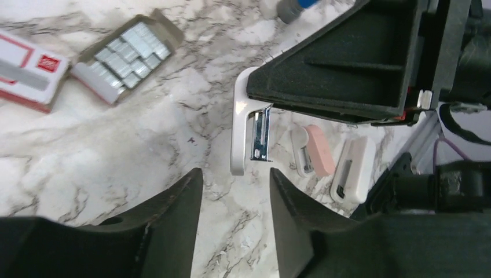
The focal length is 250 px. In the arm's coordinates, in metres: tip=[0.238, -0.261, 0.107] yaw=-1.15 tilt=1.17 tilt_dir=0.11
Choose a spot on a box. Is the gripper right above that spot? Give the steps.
Box: at (33, 66)
Spot straight below the gripper: (235, 173)
Offset right in the image ≈ -0.106 m
Offset up in the image ≈ 0.068 m
Image right, in the arm's axes = (cos(yaw), sin(yaw)) = (cos(-1.15), sin(-1.15)) = (0.408, -0.913)
Image up, in the arm's axes = (-sin(yaw), cos(yaw)) = (0.913, 0.408)
Move = offset right × image right + offset up × image up = -0.106 × (0.408, -0.913) + 0.068 × (0.913, 0.408) = (0.019, 0.125) m
Goal = tip + move = (0.238, -0.261) + (0.019, 0.125) = (0.257, -0.136) m
Length of the move = √(0.019² + 0.125²) = 0.126 m
Lined up (within 0.02 m)? 0.126 ≥ 0.02, so no
